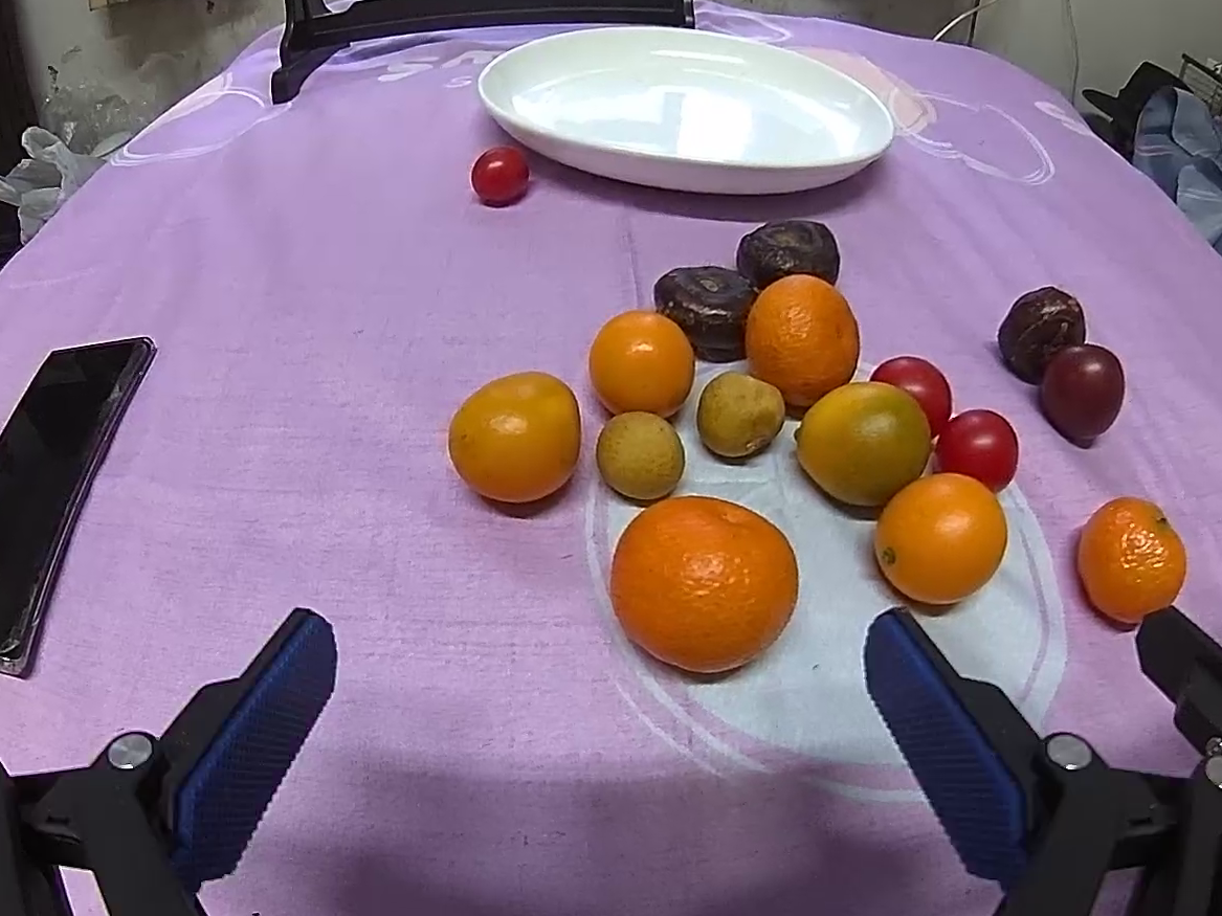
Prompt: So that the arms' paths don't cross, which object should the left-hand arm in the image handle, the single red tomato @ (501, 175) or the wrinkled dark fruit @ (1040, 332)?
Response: the single red tomato

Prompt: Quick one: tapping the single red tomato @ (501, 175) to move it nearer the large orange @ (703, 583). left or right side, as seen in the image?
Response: left

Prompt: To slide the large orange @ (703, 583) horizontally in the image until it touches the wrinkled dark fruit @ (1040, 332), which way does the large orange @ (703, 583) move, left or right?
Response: right

